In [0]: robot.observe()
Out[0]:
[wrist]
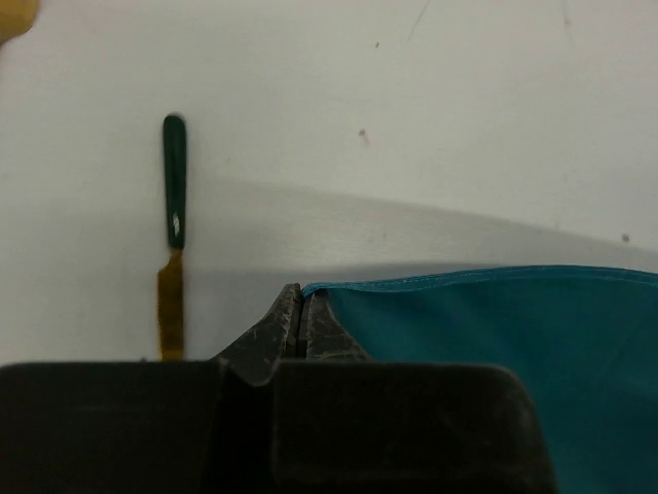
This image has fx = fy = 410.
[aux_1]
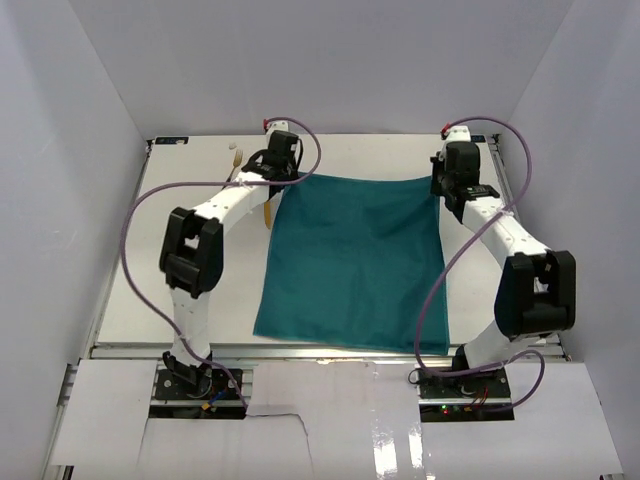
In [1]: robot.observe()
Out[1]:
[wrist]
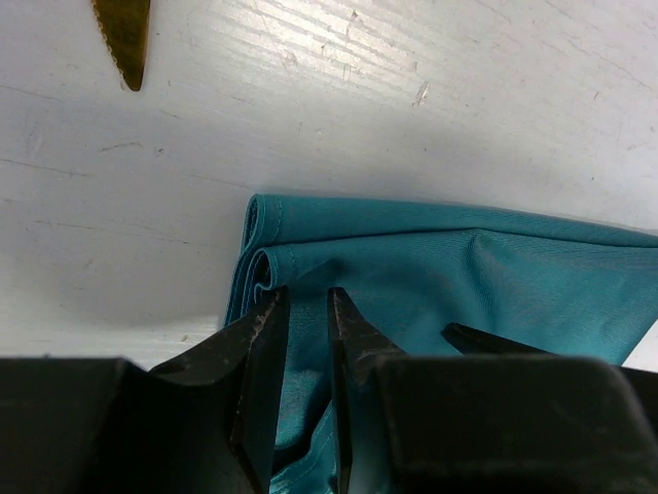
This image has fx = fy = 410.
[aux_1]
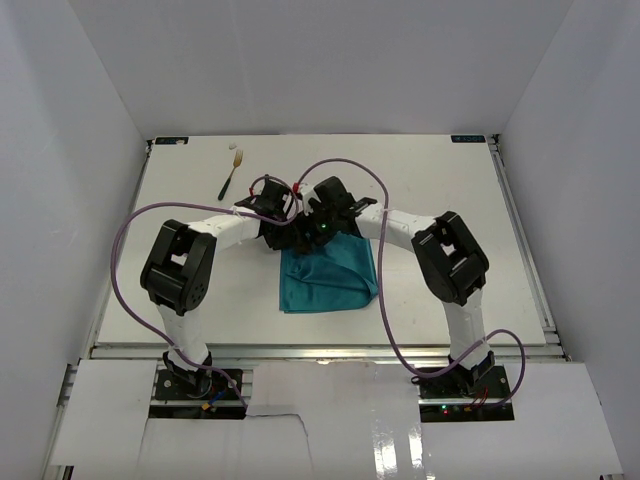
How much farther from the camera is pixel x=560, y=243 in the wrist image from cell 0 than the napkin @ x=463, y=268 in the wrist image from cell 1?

11.4 cm.

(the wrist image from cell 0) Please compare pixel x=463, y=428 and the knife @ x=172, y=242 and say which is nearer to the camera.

Pixel x=463, y=428.

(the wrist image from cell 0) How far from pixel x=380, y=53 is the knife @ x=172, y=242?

18.2 cm.

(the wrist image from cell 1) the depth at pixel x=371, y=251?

14.7 cm.

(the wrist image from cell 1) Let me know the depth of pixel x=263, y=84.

11.5 cm.

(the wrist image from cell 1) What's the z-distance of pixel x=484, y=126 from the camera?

14.4 cm.

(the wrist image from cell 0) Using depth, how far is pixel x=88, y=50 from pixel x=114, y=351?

18.3 cm.

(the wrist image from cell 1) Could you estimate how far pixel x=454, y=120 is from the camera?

13.9 cm.

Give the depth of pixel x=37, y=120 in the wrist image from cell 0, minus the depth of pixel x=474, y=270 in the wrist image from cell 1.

6.6 cm.

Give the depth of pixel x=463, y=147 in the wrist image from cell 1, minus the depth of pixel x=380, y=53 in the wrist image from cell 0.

-12.2 cm.

